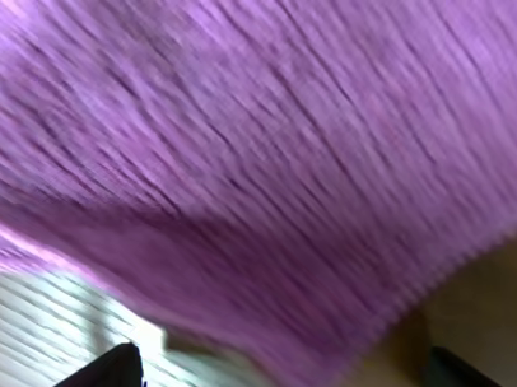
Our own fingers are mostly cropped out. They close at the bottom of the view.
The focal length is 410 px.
Does the direction the gripper faces take it within 2 cm of the cloth seen at <261, 158>? Return a boolean.
False
